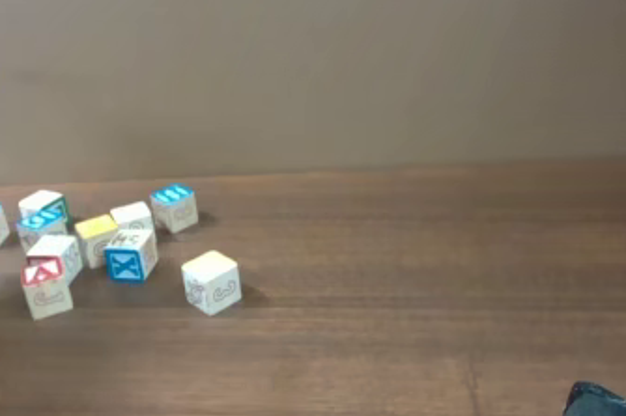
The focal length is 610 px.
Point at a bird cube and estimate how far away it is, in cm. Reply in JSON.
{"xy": [210, 271], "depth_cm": 41.9}
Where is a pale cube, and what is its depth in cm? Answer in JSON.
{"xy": [43, 277], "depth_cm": 43.1}
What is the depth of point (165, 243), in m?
0.517
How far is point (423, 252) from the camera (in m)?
0.470
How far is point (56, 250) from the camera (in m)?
0.458
